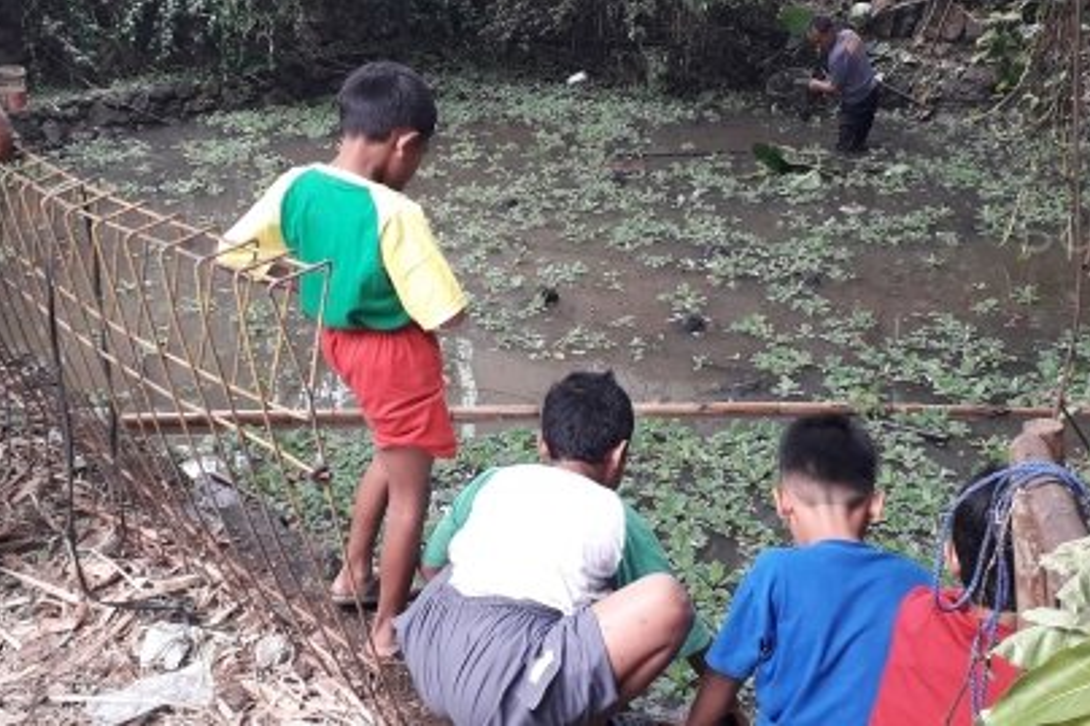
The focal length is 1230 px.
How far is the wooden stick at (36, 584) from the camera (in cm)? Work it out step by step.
Edge pixels: (0, 568), (80, 601)
True size ≈ 18.7 cm
Size in pixels = √((80 - 0)² + (601 - 568)²) = 87 px
Depth = focal length × true size / size in pixels = 1230 × 18.7 / 87 = 264.4 cm
